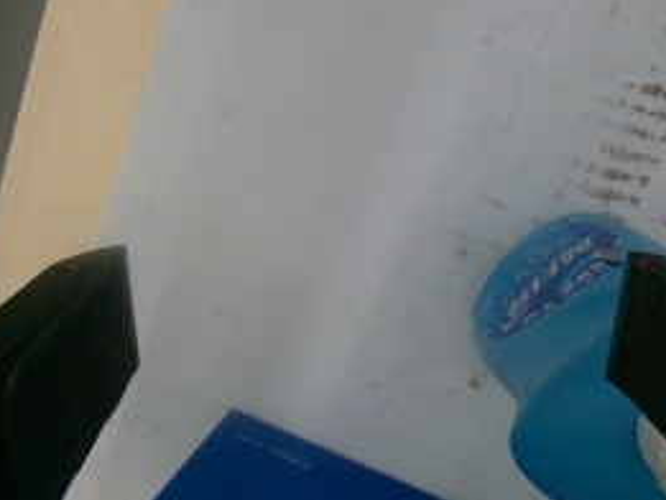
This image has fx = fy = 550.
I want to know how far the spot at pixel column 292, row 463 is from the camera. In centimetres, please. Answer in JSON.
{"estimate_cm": 30.8}
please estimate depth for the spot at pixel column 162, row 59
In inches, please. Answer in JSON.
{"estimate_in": 11.8}
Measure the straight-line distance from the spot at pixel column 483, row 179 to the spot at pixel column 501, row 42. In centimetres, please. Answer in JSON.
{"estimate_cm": 7.1}
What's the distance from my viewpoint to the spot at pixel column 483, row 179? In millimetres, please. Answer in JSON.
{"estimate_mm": 298}
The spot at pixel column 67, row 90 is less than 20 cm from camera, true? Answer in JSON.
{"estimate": false}
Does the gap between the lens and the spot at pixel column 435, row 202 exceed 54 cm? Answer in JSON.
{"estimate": false}
